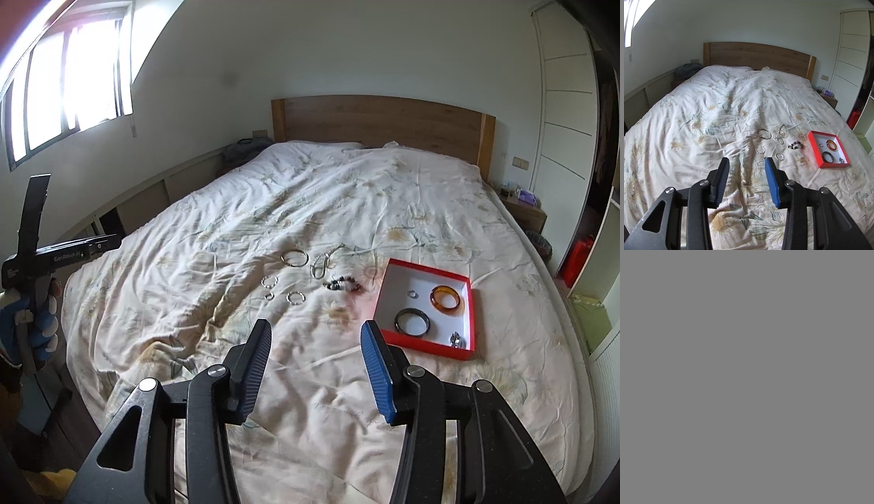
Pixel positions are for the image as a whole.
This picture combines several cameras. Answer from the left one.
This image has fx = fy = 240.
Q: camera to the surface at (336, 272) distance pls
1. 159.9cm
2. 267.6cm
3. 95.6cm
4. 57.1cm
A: 4
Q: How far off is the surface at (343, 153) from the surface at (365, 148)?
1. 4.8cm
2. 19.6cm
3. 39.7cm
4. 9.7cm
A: 3
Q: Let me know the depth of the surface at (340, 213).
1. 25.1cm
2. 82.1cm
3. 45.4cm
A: 2
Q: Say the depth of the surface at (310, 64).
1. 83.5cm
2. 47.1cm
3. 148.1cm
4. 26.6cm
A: 3
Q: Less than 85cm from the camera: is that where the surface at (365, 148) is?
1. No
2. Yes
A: 1
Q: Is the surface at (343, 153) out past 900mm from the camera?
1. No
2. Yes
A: 2
